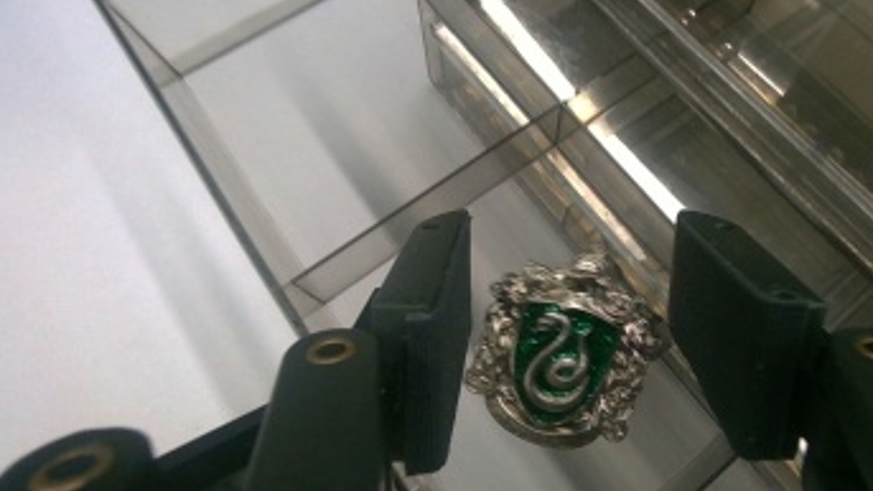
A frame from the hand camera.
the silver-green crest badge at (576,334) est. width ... 29 millimeters
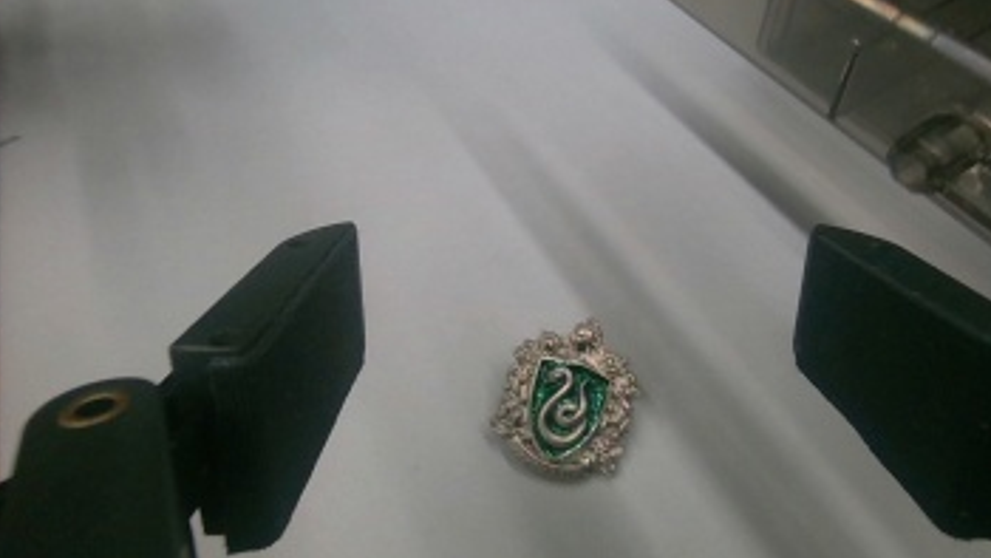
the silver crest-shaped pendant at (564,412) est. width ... 32 millimeters
